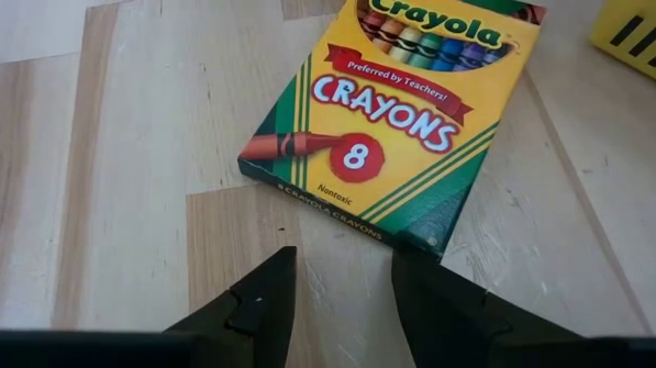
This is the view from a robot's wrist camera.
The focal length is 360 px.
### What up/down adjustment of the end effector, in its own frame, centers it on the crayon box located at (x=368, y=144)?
Up by 3 cm.

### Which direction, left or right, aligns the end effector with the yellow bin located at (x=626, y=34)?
Right.

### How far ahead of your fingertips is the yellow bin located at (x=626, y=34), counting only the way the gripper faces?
4 cm.

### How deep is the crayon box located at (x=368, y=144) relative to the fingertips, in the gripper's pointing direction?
2 cm.

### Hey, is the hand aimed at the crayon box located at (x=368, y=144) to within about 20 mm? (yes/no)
No.

